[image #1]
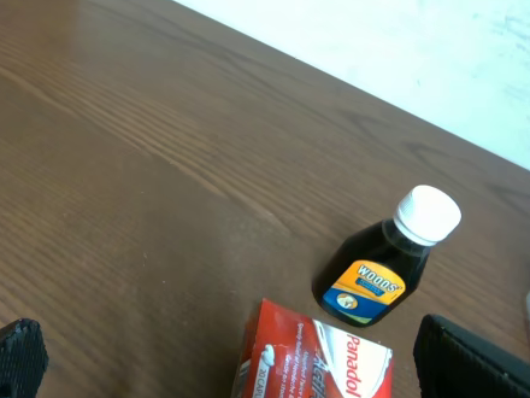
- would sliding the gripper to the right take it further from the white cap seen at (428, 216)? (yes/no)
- no
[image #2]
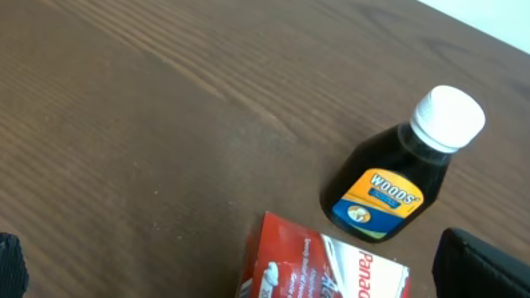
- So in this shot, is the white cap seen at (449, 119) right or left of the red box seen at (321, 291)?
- right
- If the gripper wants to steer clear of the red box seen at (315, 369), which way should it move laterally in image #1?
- left
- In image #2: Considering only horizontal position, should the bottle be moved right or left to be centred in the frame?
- left
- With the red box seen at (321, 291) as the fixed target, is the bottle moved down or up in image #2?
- down
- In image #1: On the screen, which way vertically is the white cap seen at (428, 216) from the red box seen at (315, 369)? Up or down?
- up
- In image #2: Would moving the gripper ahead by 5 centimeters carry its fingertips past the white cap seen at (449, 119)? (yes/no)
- no
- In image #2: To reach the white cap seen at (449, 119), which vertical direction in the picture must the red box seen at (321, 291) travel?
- up
